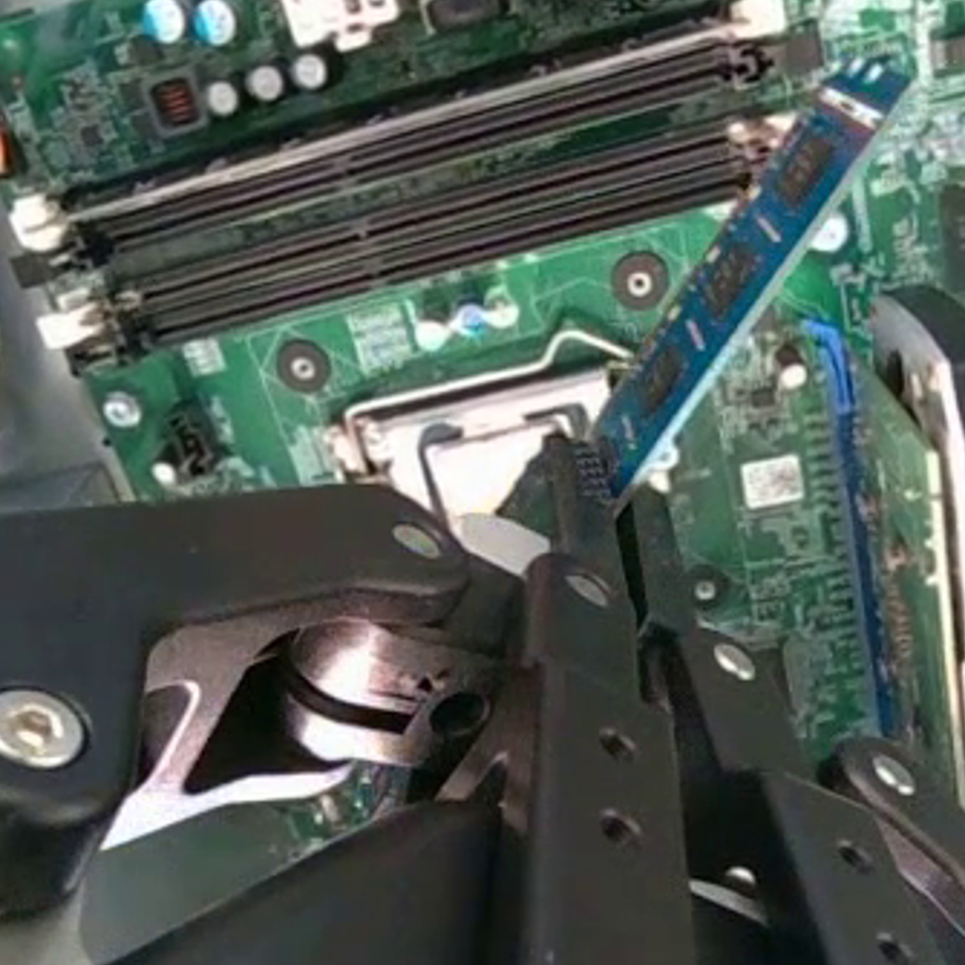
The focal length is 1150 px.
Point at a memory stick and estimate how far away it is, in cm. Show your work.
Location: (825, 151)
Opposite edges: (605, 466), (885, 64)
Size in the image = sqrt((885 - 605)**2 + (466 - 64)**2) = 490 px
Real size ~ 6.4 cm
Depth = focal length * real size / size in the image = 1150 * 6.4 / 490 = 15.0 cm
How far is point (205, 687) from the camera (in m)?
0.098
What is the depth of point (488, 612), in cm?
12.5
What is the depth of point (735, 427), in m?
0.253
